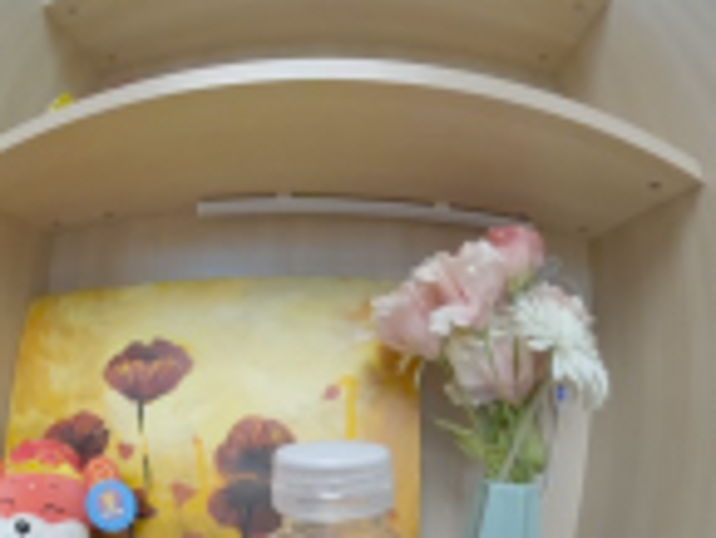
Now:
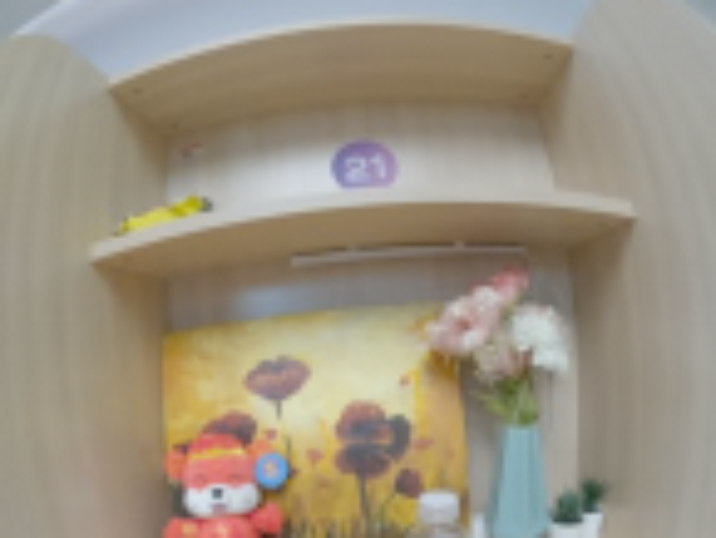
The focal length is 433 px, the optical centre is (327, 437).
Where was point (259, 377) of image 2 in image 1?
[123, 366]
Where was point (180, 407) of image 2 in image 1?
[27, 398]
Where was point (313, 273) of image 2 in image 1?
[228, 231]
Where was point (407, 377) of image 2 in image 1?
[337, 387]
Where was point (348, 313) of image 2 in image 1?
[263, 284]
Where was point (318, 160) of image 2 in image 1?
hidden
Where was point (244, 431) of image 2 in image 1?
[92, 443]
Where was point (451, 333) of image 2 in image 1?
[415, 310]
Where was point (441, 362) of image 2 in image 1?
[395, 366]
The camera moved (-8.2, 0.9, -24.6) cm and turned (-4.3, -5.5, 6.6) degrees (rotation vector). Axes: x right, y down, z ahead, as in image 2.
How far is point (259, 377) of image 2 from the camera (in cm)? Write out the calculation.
In image 1: (123, 366)
Lens distortion: too large to triangulate
Depth by eye ≈ 70.4 cm
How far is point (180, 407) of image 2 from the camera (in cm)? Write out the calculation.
In image 1: (27, 398)
Lens distortion: too large to triangulate
Depth by eye ≈ 72.4 cm
